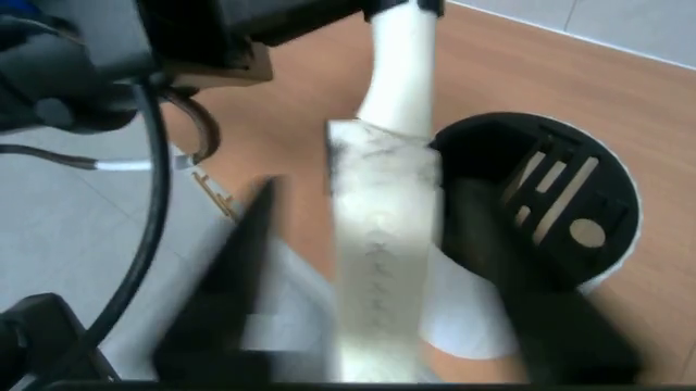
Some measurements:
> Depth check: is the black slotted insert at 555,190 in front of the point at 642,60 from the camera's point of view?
Yep
